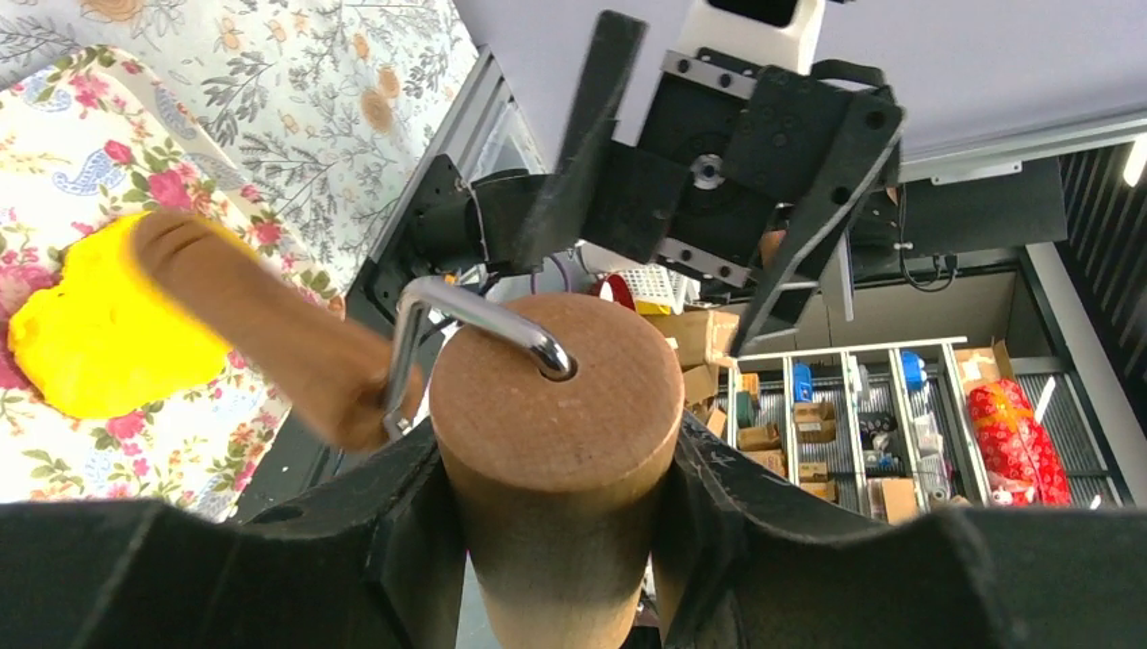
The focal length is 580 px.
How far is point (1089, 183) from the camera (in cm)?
333.2
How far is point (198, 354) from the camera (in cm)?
33.9
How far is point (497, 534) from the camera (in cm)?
9.3
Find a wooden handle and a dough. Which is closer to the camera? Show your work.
Wooden handle: pixel (555, 446), depth: about 8.2 cm
Dough: pixel (108, 345), depth: about 29.6 cm
Compare the depths: 8.2 < 29.6
Closer: wooden handle
